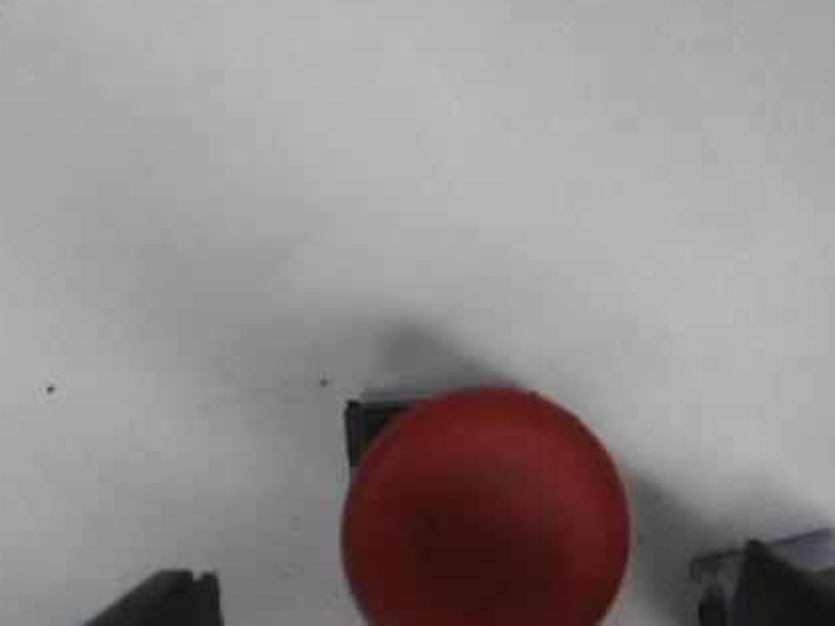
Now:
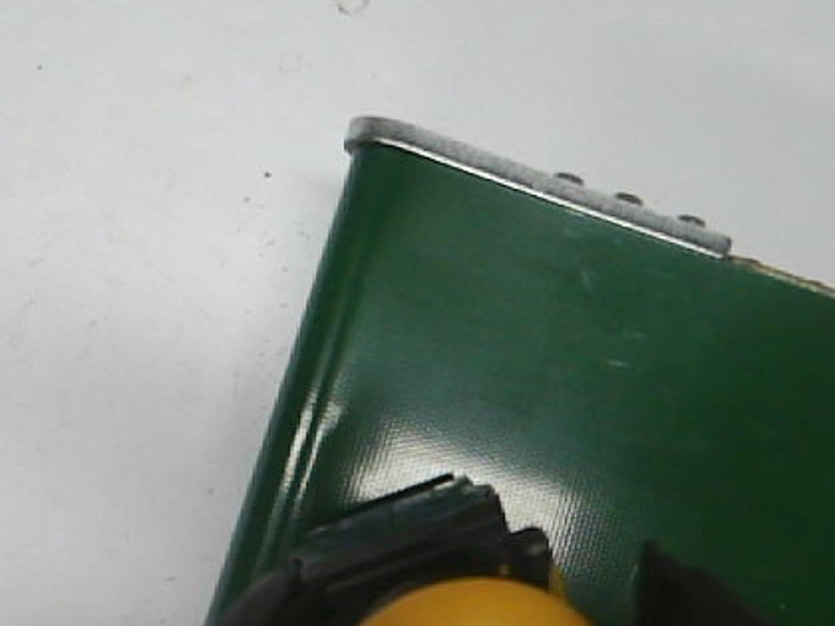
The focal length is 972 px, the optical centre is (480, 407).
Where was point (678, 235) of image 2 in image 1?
out of view
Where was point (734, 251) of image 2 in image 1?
out of view
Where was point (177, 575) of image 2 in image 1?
out of view
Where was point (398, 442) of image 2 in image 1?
out of view
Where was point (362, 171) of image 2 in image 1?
out of view
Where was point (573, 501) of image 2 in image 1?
out of view
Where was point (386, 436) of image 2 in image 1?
out of view
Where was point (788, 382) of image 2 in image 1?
out of view
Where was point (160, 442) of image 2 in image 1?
out of view
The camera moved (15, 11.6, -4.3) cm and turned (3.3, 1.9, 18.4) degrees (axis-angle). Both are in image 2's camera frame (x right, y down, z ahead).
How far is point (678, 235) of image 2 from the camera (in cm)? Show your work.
In image 1: out of view, so can't triangulate
Estimated depth ≈ 20.2 cm
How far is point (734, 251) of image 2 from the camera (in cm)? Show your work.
In image 1: out of view, so can't triangulate
Estimated depth ≈ 27.9 cm
